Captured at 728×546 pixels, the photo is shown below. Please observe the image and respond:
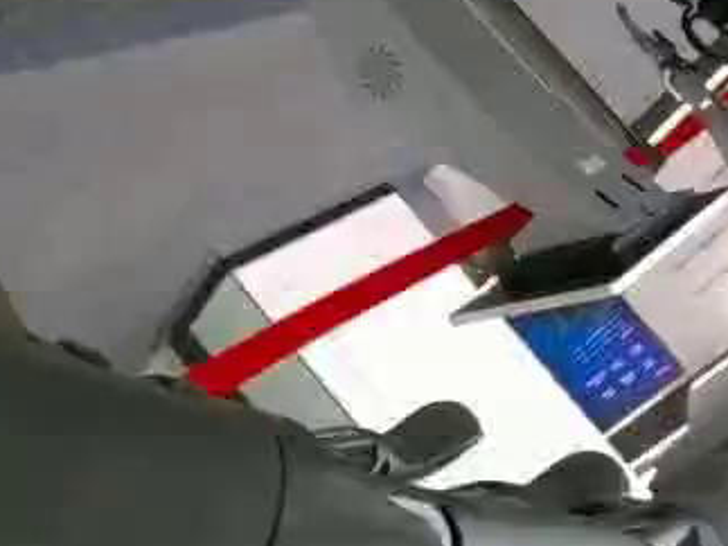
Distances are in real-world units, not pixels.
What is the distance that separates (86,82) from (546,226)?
3.663 feet

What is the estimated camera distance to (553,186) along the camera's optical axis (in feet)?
4.93

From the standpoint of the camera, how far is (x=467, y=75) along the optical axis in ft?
5.15

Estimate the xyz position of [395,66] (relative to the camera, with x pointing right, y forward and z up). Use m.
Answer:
(0.056, 1.618, 0.339)

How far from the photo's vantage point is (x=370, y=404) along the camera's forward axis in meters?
3.52

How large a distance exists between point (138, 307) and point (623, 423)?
202.03 inches

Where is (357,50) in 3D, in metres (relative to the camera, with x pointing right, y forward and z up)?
(-0.005, 1.659, 0.372)

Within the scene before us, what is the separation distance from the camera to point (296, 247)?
13.792 feet

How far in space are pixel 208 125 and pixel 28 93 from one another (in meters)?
0.70

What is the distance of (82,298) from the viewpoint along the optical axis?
327.0cm

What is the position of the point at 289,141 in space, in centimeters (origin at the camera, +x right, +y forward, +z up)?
(-22.1, 326.3, 42.8)

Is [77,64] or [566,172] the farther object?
[77,64]

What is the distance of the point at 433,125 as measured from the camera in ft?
5.30

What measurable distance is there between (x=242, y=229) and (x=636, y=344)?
5099 mm

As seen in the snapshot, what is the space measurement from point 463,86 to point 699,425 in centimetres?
669.3

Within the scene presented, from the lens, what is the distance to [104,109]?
2.34 meters

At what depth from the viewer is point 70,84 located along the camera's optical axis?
2.17 m

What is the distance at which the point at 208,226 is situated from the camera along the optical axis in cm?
345.2

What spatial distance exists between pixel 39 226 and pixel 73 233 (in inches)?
6.55
